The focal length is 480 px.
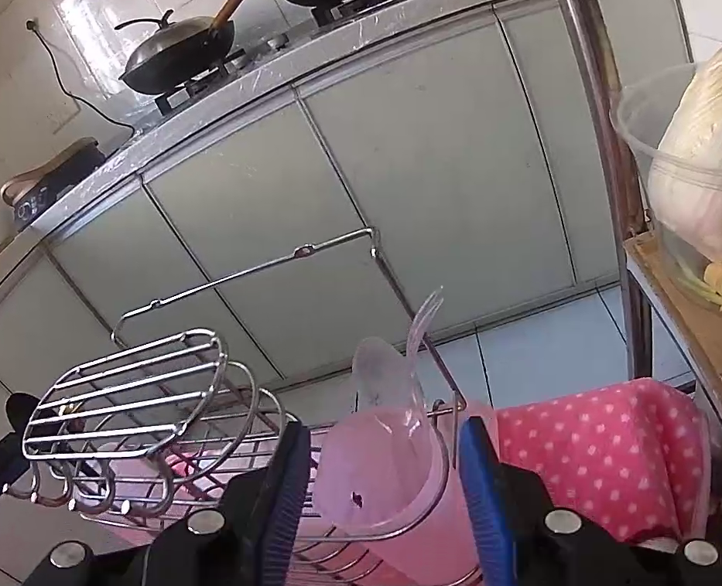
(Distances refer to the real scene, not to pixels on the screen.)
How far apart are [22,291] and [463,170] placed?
1.039m

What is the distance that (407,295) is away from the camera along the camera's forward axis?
1090 mm

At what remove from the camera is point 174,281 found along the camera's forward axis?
1.086 meters

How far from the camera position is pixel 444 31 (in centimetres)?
74.4

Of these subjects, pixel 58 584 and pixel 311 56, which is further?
pixel 311 56

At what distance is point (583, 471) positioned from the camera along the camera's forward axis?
11.66 inches

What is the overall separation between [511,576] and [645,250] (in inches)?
16.97

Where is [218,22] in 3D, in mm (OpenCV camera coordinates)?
(-322, -602, 906)

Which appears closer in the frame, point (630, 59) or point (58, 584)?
point (58, 584)

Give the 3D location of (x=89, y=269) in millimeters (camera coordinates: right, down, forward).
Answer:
(-693, -65, 1074)

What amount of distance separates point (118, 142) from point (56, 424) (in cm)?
150.3

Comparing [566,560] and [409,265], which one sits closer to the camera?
[566,560]

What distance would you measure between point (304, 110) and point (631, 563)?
0.887m

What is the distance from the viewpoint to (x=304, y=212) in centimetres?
97.2

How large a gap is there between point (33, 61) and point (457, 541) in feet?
6.077

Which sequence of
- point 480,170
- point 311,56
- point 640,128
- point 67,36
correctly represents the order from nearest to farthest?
point 640,128
point 311,56
point 480,170
point 67,36

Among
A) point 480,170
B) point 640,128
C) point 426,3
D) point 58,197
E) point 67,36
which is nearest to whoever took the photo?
point 640,128

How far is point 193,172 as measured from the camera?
923 millimetres

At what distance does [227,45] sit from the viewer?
1040 millimetres

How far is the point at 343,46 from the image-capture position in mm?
762

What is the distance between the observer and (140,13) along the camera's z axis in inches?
46.67

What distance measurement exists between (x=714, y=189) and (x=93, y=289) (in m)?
1.272

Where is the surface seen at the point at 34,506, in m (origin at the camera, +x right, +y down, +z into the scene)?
(-0.706, 0.446, 0.765)
